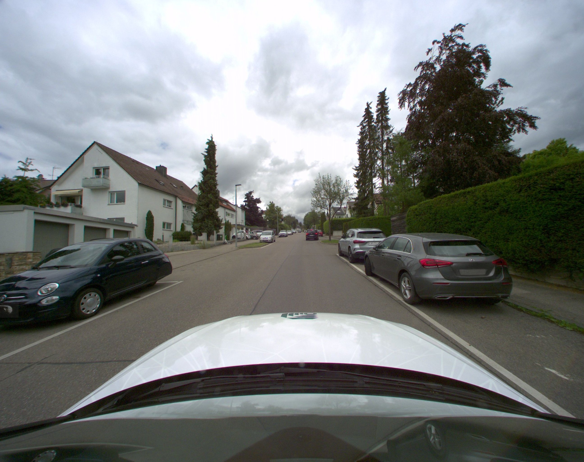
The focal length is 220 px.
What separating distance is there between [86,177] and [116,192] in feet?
12.4

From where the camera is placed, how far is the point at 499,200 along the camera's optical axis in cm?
607

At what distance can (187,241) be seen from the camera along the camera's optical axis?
24078 millimetres

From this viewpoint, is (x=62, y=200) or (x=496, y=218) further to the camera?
(x=62, y=200)

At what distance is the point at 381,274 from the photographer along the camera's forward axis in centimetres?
614

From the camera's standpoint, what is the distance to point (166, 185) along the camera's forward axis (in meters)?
28.6

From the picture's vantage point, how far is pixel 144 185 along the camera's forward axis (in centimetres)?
2300

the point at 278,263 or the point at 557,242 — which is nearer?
the point at 557,242

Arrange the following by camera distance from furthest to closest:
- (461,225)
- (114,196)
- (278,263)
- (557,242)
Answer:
1. (114,196)
2. (278,263)
3. (461,225)
4. (557,242)

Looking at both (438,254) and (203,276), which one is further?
(203,276)

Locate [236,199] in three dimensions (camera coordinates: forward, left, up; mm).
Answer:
(21314, 5867, 2890)

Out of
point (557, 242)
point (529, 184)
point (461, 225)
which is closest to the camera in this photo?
point (557, 242)

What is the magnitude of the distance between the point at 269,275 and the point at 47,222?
13.0 metres

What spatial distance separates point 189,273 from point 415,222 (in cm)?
1046

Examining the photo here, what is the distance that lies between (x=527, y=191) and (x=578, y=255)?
1.68 metres

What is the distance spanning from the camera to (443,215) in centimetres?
842

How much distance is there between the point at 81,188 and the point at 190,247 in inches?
595

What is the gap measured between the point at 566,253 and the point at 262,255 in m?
12.0

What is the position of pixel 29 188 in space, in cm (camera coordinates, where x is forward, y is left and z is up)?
(2790, 3408, 525)

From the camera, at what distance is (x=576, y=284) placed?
191 inches

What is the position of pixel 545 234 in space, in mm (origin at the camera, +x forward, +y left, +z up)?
(5001, -5709, -120)

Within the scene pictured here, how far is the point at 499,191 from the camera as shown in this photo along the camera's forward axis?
6.10 meters

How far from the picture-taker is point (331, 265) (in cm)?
938
